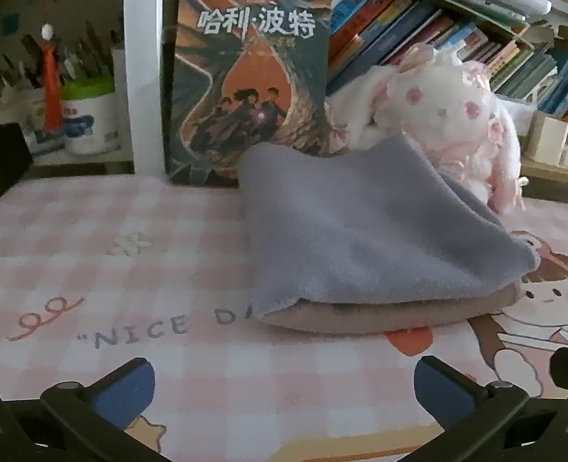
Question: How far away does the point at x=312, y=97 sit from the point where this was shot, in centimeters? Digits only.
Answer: 38.7

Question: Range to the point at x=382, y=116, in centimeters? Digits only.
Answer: 40.2

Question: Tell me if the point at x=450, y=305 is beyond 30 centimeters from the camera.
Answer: No

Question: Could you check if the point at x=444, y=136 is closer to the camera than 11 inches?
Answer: No

